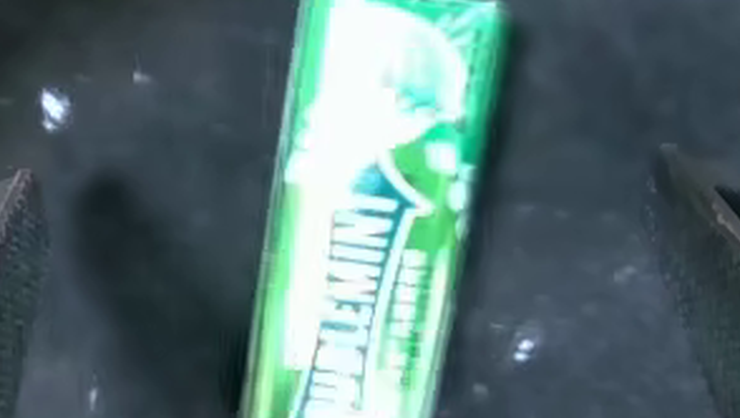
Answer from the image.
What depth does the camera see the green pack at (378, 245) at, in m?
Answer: 0.121
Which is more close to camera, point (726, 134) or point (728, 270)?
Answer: point (728, 270)
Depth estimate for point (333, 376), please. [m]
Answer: 0.123
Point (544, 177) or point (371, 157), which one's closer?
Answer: point (371, 157)
